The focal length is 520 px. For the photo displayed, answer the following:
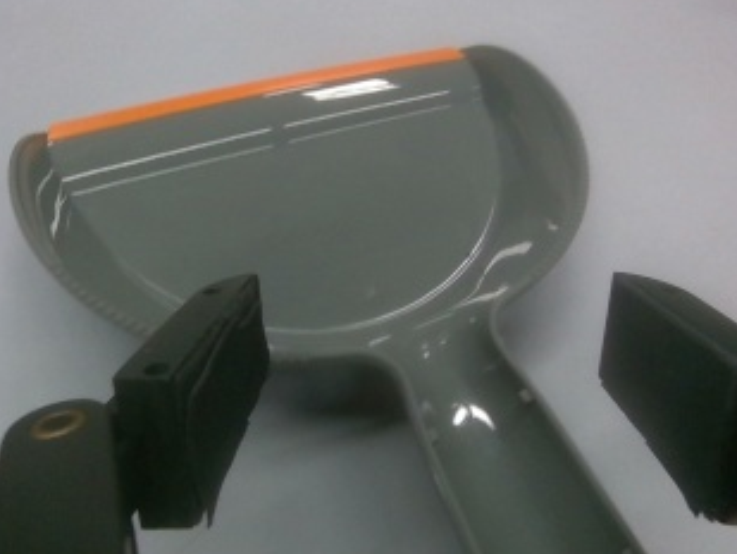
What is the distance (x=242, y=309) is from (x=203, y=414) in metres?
0.021

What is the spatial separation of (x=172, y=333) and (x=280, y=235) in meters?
0.102

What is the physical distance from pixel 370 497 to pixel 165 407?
82 millimetres

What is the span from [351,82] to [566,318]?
12.9cm

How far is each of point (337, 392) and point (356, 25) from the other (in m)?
0.192

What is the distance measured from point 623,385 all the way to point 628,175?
13.6 cm

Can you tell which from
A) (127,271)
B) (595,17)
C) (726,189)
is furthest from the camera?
(595,17)

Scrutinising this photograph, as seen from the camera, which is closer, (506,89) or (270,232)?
(270,232)

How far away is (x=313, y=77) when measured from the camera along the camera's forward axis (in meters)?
0.216

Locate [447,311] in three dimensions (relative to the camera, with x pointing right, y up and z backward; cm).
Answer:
(2.4, -1.1, -15.8)

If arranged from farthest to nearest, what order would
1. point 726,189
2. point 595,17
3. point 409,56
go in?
point 595,17, point 409,56, point 726,189

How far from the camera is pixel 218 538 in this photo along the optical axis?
125mm

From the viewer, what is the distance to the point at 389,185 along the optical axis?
191 mm

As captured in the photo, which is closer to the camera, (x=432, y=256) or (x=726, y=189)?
(x=432, y=256)

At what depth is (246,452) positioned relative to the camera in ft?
0.449

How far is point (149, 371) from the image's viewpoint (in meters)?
0.067

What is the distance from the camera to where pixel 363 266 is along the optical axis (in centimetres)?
17.0

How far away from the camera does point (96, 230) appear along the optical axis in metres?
0.175

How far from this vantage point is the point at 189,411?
6.7 centimetres

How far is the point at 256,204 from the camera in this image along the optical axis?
18.3cm

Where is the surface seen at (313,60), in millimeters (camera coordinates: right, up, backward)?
(-25, 99, -237)

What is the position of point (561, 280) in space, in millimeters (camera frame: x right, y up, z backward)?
(64, -1, -171)
